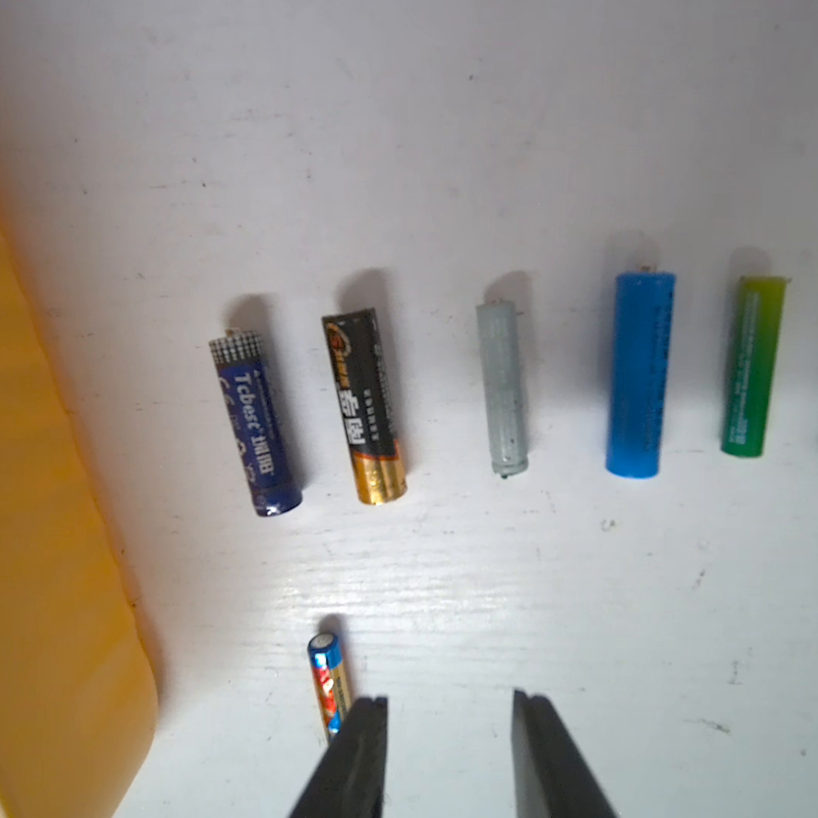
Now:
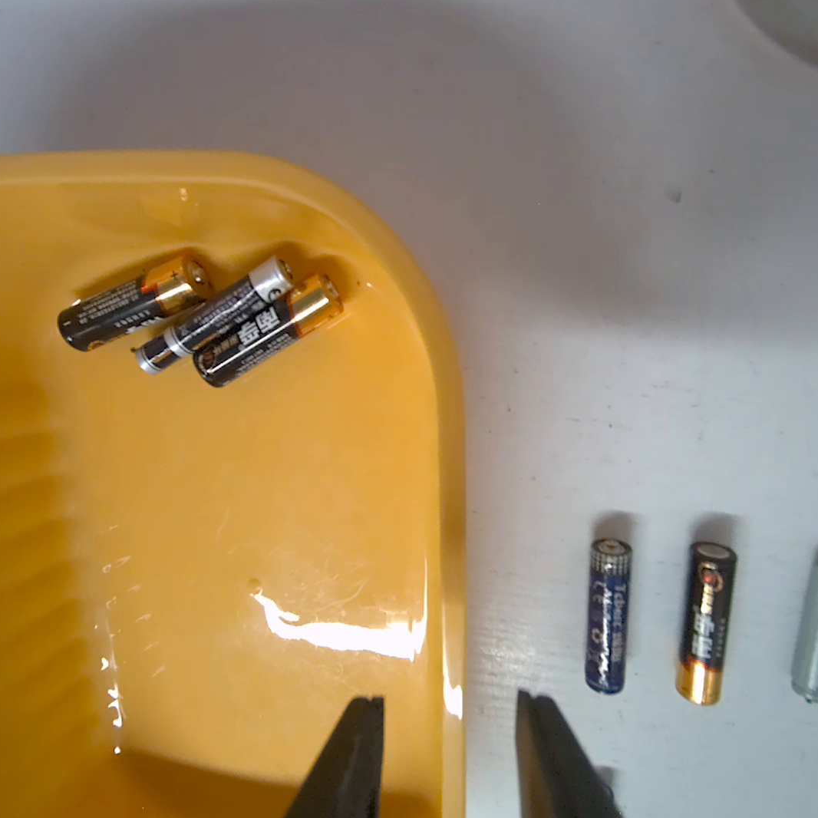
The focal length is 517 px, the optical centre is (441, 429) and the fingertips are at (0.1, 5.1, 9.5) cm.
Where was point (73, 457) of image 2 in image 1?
out of view
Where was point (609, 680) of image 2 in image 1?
[267, 498]
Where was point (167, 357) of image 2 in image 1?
out of view
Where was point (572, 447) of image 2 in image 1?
[169, 224]
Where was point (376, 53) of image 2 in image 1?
out of view
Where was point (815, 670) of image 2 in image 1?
[501, 436]
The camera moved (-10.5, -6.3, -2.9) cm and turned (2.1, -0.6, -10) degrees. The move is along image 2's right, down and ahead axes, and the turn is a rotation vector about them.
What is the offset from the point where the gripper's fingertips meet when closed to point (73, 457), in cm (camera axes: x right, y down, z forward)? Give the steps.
Same point in image 1: out of view, so can't triangulate
Depth ≈ 18.8 cm
Right of the camera = (x - centre x) * depth / focal length = (73 - 441) * 18.8 / 517 = -13.4 cm
Down from the camera = (y - centre y) * depth / focal length = (457 - 429) * 18.8 / 517 = 1.0 cm
Offset = (right, down, depth) - fingertips = (-13.4, 1.0, 18.8) - (0.1, 5.1, 9.5) = (-13.5, -4.1, 9.3) cm
Between the fingers? no
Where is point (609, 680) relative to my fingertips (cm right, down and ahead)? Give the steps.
Same point in image 1: (267, 498)
Lens distortion: small
With the camera's turn undone = (267, 498) rotated by (-2.1, 0.6, 10) degrees = (261, 486)
Disparity in x = 261 - 609 = -348 px
Pixels from centre = 261 - 441 = -180 px
Depth = (focal length * move right - pixels from centre * move ahead) / disparity = (517 * (-10.5) - (-180) * (-2.9)) / (-348) = (-5428.5 - 522) / (-348) = -5950.5 / (-348) = 17.1 cm
Right of the camera ≈ 5.6 cm
Down from the camera ≈ 7.7 cm
Offset = (right, down, depth) - fingertips = (5.6, 7.7, 17.1) - (0.1, 5.1, 9.5) = (5.5, 2.6, 7.6) cm
Between the fingers? no
